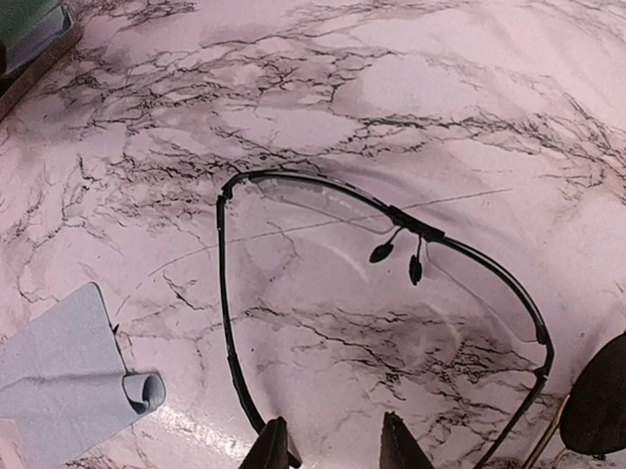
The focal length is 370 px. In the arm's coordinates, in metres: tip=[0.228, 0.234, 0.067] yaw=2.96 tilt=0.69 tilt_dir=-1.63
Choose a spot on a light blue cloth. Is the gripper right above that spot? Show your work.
Light blue cloth: pixel (69, 393)
Going straight down, the gripper lands at: (346, 400)
Error right in the image: about -0.149 m
Error up in the image: about -0.010 m
Image right, in the arm's axes = (cos(yaw), sin(yaw)) = (cos(2.96), sin(2.96)) = (-0.984, 0.181)
Image up, in the arm's axes = (-sin(yaw), cos(yaw)) = (-0.181, -0.984)
Move = error right * image right + error up * image up = -0.149 * (-0.984, 0.181) + (-0.010) * (-0.181, -0.984) = (0.148, -0.017) m
New position = tip + move = (0.228, 0.234) + (0.148, -0.017) = (0.376, 0.217) m
Distance to move = sqrt(0.148^2 + (-0.017)^2) = 0.149 m
Lined up (within 0.02 m)? 0.149 >= 0.02, so no
